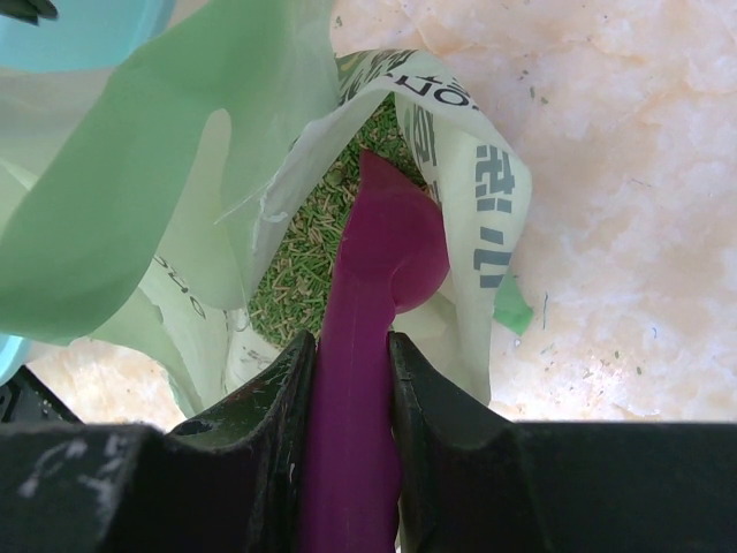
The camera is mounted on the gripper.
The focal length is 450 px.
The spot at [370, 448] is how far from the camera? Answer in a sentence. It's roughly 9.9 cm from the lens.
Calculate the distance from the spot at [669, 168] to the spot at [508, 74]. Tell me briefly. Roughly 12.0 cm.
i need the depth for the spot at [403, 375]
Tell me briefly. Approximately 10.4 cm.
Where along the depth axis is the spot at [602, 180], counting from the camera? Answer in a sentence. The depth is 29.0 cm.
